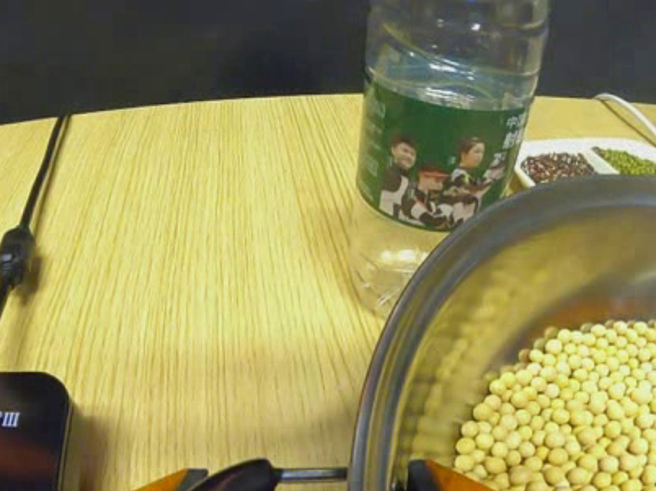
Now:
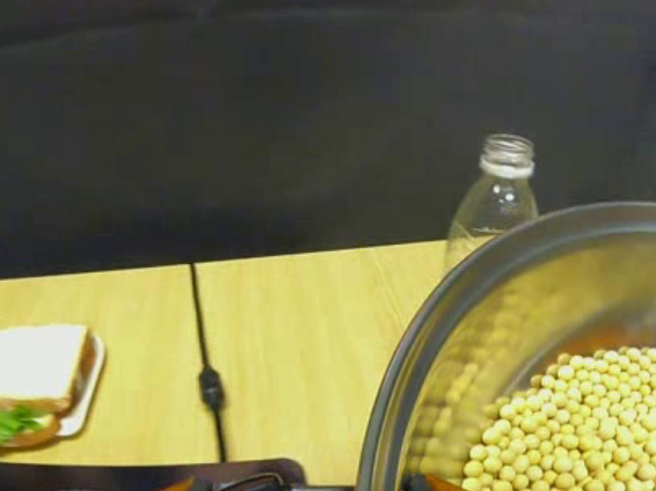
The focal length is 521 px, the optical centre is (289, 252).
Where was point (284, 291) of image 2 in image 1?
[171, 149]
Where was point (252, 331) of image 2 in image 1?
[111, 191]
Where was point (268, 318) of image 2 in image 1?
[138, 176]
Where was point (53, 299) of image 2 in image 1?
out of view
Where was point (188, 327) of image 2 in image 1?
[27, 185]
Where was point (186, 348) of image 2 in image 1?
[15, 210]
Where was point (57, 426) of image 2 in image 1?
out of view
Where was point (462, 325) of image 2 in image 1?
moved
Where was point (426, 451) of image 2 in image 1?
moved
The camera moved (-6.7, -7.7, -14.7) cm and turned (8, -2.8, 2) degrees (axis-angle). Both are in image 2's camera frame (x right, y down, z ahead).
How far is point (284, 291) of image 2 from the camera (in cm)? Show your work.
Match in image 1: (171, 149)
Lens distortion: too large to triangulate
Estimated depth ≈ 53.5 cm
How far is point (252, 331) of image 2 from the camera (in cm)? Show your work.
Match in image 1: (111, 191)
Lens distortion: too large to triangulate
Estimated depth ≈ 47.8 cm
